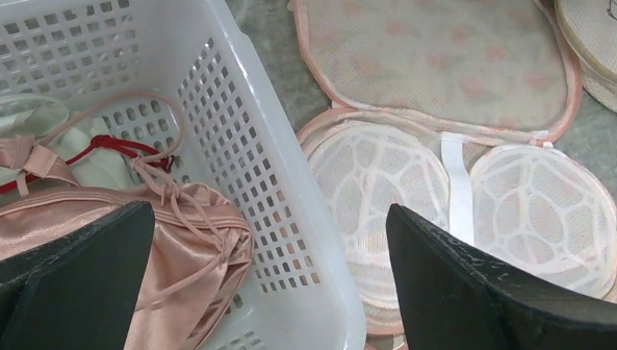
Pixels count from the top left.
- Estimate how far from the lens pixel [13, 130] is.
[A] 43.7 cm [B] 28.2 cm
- [B]
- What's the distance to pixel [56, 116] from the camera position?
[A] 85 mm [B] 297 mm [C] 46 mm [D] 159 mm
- [B]
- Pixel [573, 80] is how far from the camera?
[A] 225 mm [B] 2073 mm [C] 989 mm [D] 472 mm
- [D]
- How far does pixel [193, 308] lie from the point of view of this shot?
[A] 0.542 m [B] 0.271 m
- [B]
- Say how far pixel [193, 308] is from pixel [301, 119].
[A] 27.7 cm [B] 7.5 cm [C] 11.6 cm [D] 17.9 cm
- [D]
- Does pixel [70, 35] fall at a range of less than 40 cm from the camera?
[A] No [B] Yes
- [B]
